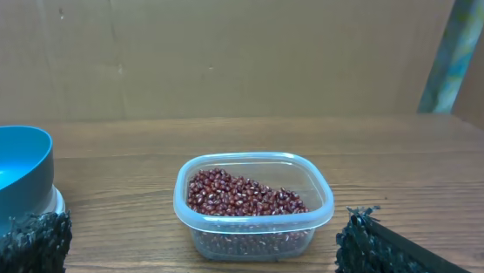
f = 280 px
- Set the gripper width for the bowl near (x=231, y=238): how wide is it, in cm? Number only.
= 15.1
- Say the depth of the bowl near (x=231, y=238). Measure in cm. Number only.
= 26.5
